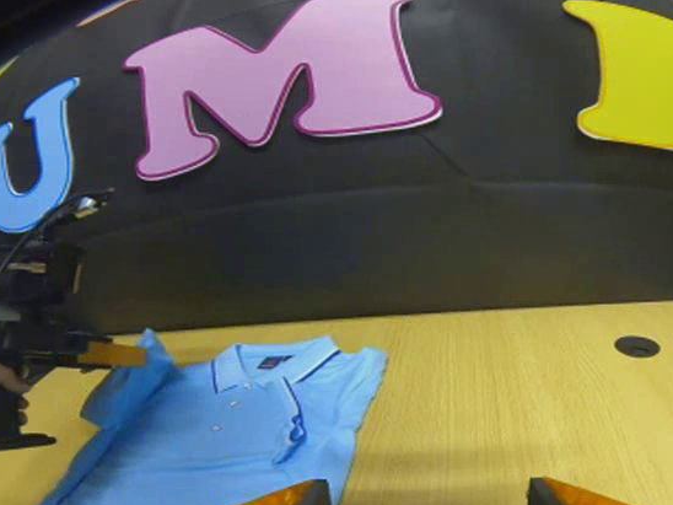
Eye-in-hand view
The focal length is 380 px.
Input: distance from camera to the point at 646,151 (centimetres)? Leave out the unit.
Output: 31.9
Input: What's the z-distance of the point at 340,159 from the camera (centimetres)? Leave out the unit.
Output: 43.4
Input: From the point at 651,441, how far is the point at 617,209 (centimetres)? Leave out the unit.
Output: 32.8
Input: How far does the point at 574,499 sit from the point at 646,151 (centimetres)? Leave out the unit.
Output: 45.6
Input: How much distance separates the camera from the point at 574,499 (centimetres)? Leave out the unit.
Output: 8.1
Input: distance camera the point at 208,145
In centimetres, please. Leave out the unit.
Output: 45.0
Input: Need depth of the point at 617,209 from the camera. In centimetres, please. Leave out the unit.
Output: 37.5
